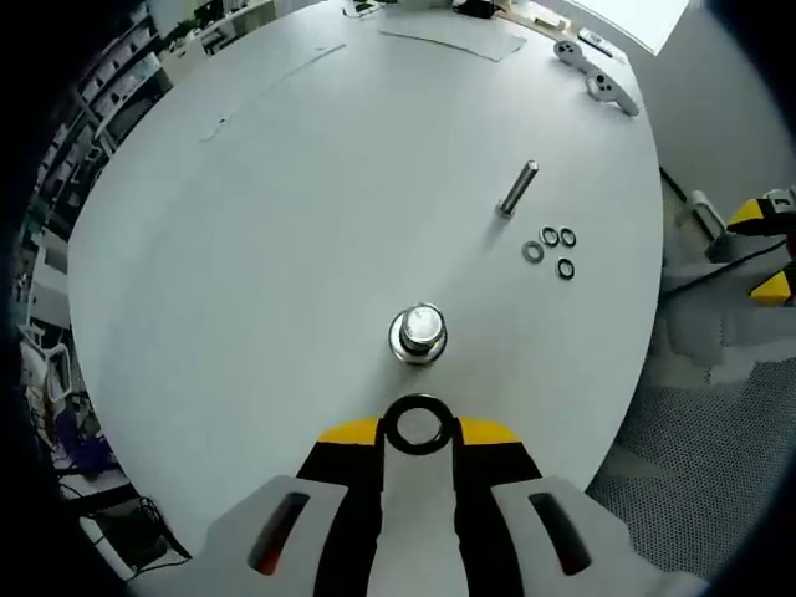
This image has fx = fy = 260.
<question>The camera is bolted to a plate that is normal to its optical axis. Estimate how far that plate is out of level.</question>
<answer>Around 13°</answer>
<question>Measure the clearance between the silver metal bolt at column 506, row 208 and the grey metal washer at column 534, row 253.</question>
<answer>Around 2.5 cm</answer>
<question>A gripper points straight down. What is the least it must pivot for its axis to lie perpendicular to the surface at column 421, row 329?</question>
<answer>Around 7°</answer>
